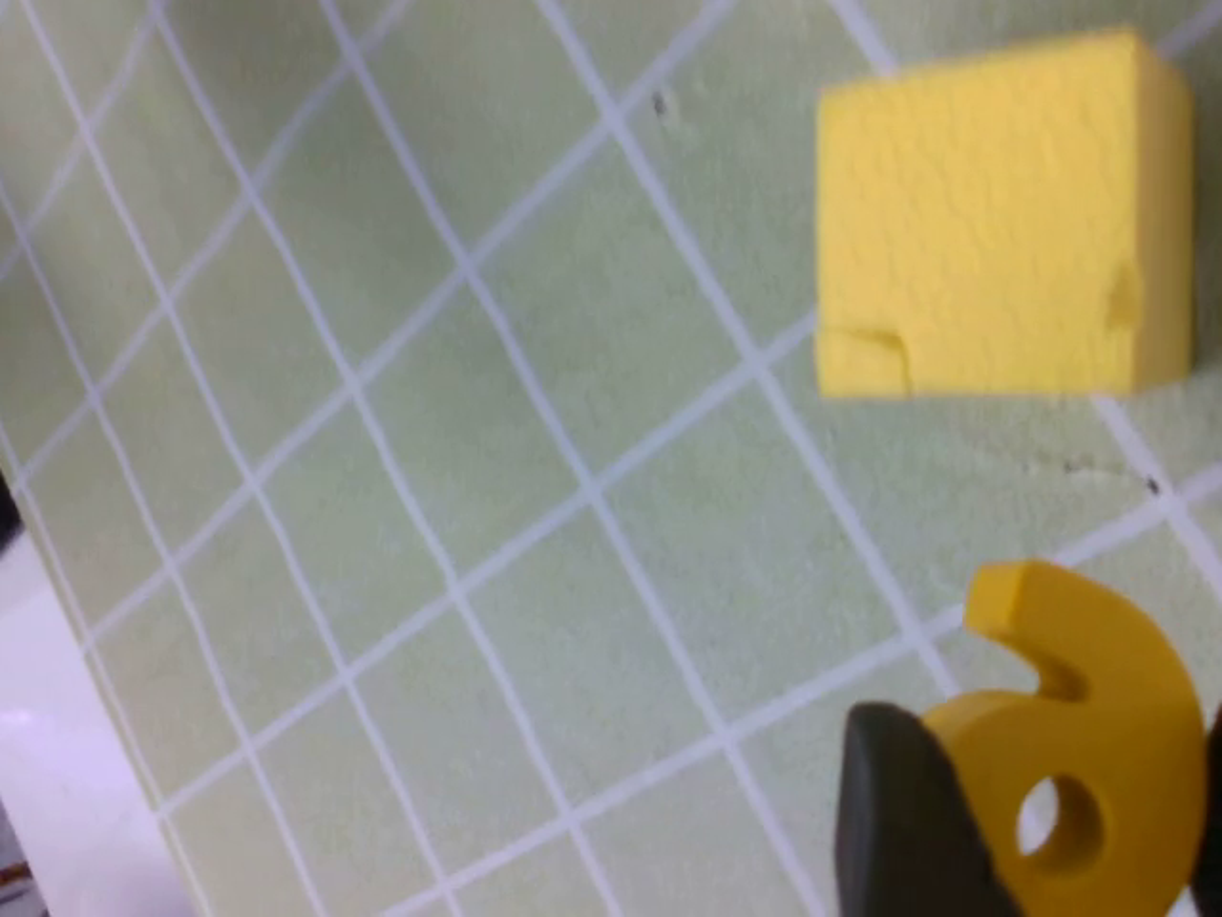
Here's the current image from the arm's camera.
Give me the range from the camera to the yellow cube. 12.4 cm.
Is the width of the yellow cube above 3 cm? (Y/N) Y.
